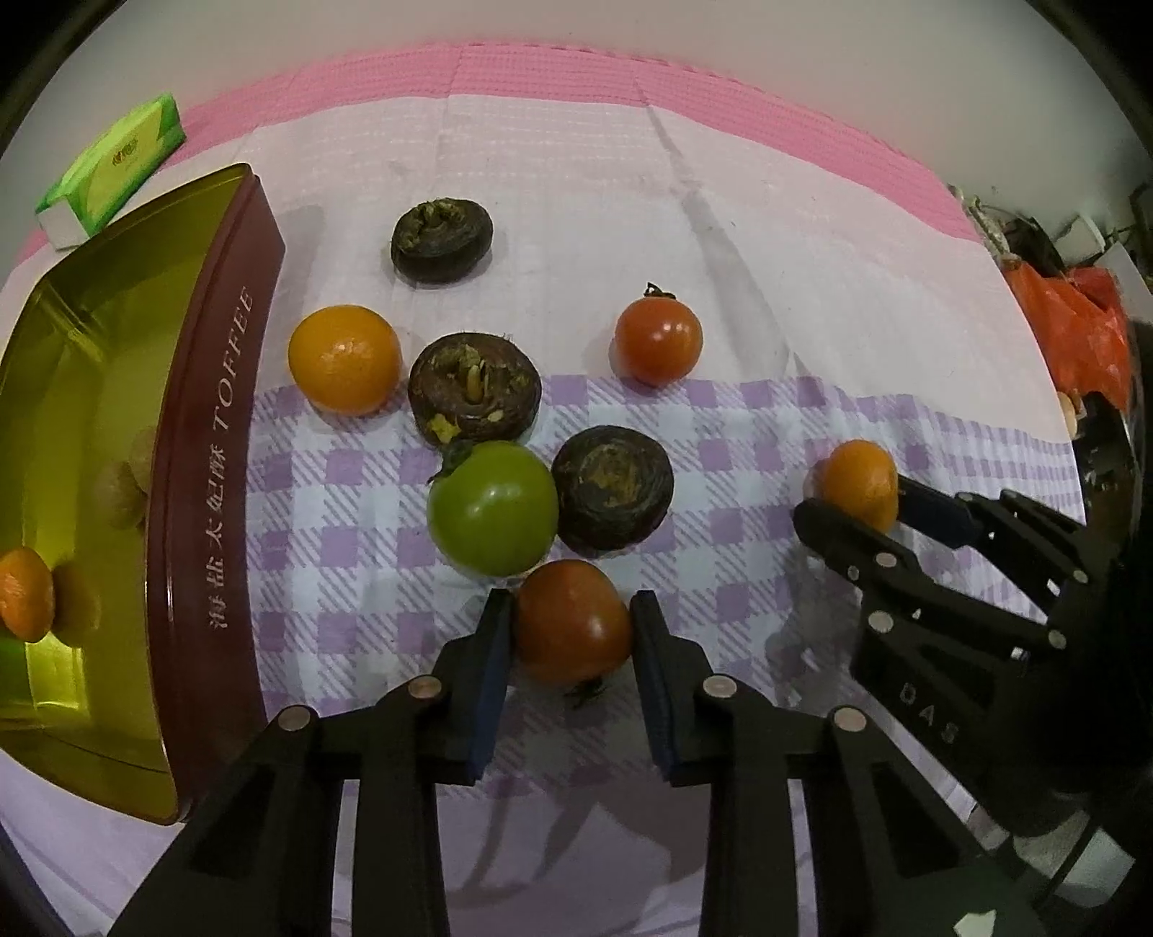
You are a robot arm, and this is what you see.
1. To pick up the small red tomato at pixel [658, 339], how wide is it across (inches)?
About 1.2 in.
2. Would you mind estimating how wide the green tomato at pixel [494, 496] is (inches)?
About 1.3 in.
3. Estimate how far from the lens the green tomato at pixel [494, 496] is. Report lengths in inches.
About 4.2 in.
